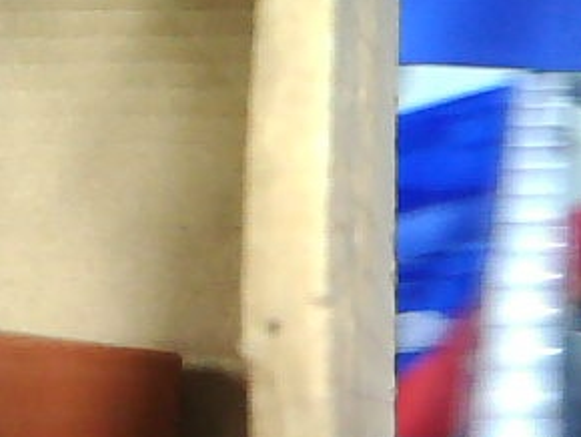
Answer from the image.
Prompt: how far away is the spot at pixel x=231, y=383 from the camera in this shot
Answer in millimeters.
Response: About 252 mm.

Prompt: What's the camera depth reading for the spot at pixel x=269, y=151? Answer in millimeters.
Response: Approximately 93 mm.

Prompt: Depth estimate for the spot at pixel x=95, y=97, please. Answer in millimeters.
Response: About 297 mm.

